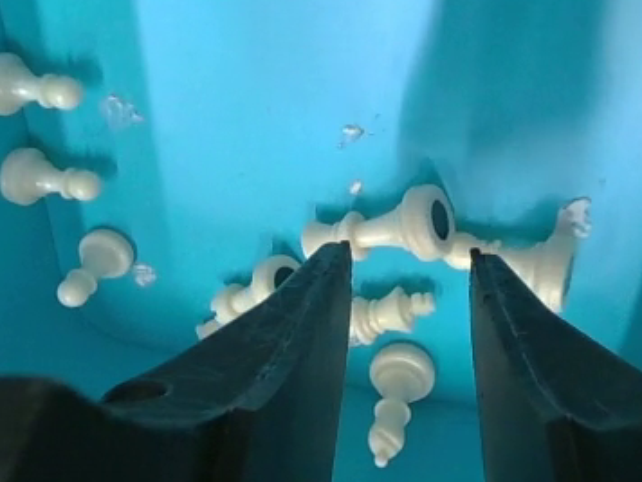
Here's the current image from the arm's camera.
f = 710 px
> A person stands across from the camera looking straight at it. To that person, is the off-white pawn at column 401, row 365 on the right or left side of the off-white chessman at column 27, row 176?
Left.
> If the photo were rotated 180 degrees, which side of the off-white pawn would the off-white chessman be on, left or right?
Right.
